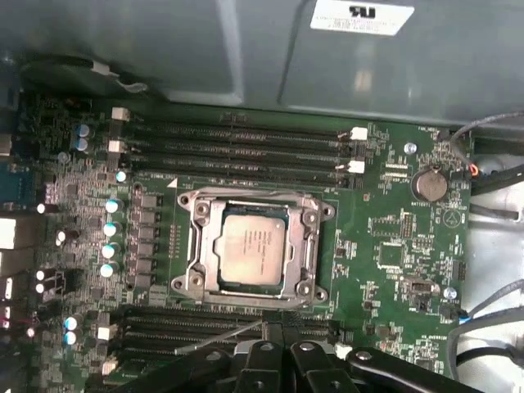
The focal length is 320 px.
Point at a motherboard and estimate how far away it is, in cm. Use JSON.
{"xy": [186, 220], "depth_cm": 21.6}
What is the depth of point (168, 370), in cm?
9.8
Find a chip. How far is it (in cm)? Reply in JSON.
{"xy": [250, 247], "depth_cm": 20.9}
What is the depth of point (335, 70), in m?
0.150
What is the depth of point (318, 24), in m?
0.112
